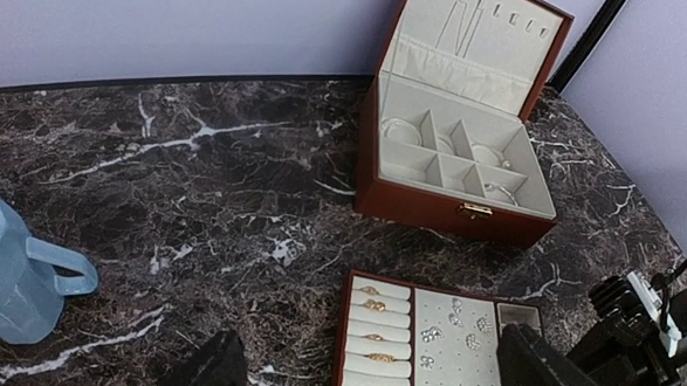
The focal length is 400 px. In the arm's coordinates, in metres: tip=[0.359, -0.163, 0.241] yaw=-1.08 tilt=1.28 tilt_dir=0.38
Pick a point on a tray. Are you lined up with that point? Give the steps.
Tray: pixel (339, 347)
Going straight down, the gripper lands: below the image
Error right in the image ≈ 0.051 m
Error up in the image ≈ 0.072 m
Image right, in the arm's axes = (cos(yaw), sin(yaw)) = (cos(-1.08), sin(-1.08)) = (0.471, -0.882)
Image up, in the arm's axes = (-sin(yaw), cos(yaw)) = (0.882, 0.471)
Move = error right × image right + error up × image up = 0.051 × (0.471, -0.882) + 0.072 × (0.882, 0.471) = (0.088, -0.011) m
Goal = tip + move = (0.359, -0.163) + (0.088, -0.011) = (0.447, -0.174) m
Length of the move = √(0.088² + (-0.011)²) = 0.089 m
Lined up (within 0.02 m)? 0.089 ≥ 0.02, so no
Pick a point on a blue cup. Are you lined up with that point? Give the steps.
Blue cup: pixel (29, 271)
Going straight down, the gripper lands: below the image
Error right in the image ≈ -0.178 m
Error up in the image ≈ 0.050 m
Image right, in the arm's axes = (cos(yaw), sin(yaw)) = (cos(-1.08), sin(-1.08)) = (0.471, -0.882)
Image up, in the arm's axes = (-sin(yaw), cos(yaw)) = (0.882, 0.471)
Move = error right × image right + error up × image up = -0.178 × (0.471, -0.882) + 0.050 × (0.882, 0.471) = (-0.040, 0.181) m
Goal = tip + move = (0.359, -0.163) + (-0.040, 0.181) = (0.319, 0.018) m
Length of the move = √((-0.040)² + 0.181²) = 0.185 m
Lined up (within 0.02 m)? 0.185 ≥ 0.02, so no
